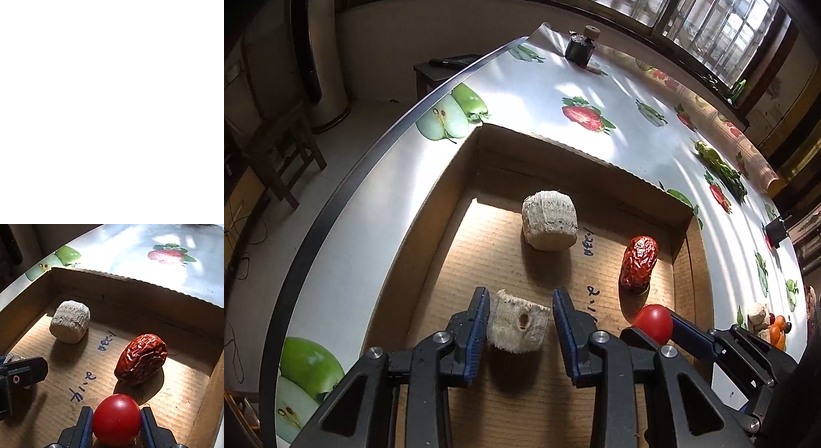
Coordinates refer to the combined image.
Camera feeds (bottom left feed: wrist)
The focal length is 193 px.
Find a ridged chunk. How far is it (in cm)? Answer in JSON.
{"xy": [70, 326], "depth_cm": 15.5}
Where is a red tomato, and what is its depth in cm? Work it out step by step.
Position in the image: (116, 420)
Edges: (92, 420), (142, 420)
Apparent size = 142 - 92 = 50 px
Physical size ≈ 3.0 cm
Depth = focal length · physical size / apparent size = 193 · 3.0 / 50 = 11.6 cm
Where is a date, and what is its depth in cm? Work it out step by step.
Position in the image: (141, 358)
Edges: (120, 381), (161, 339)
Apparent size = √((161 - 120)² + (381 - 339)²) = 59 px
Physical size ≈ 4.3 cm
Depth = focal length · physical size / apparent size = 193 · 4.3 / 59 = 14.1 cm
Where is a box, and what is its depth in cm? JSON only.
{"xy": [221, 365], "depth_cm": 12.5}
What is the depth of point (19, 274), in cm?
155.9
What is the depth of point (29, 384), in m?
0.123
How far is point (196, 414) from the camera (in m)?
0.130
